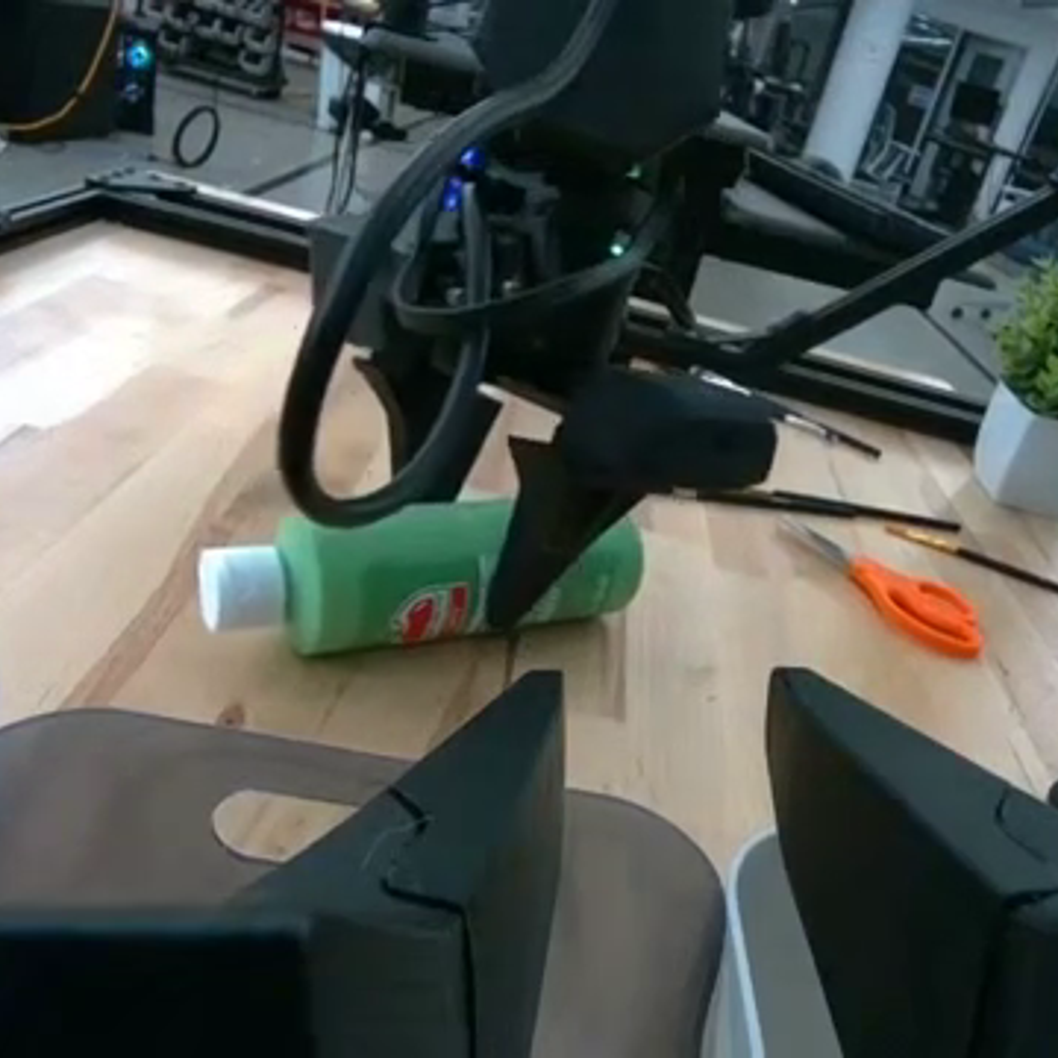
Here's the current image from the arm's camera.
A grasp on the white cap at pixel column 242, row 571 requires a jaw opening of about 25 mm.
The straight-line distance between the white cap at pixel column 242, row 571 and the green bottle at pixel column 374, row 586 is 42 mm.
